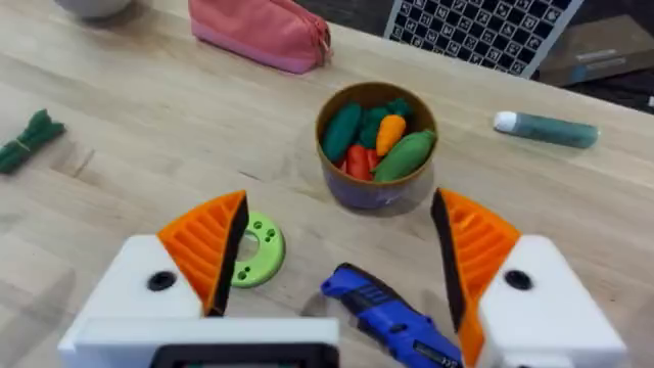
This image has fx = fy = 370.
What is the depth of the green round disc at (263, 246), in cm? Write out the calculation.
Actual size ≈ 7.7 cm
Edges: (251, 286), (271, 221)
Apparent size = √((271 - 251)² + (286 - 221)²) = 68 px
Depth = focal length × actual size / apparent size = 370 × 7.7 / 68 = 41.9 cm
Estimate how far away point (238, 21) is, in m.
0.57
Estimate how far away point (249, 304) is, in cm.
42.4
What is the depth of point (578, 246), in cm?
46.2
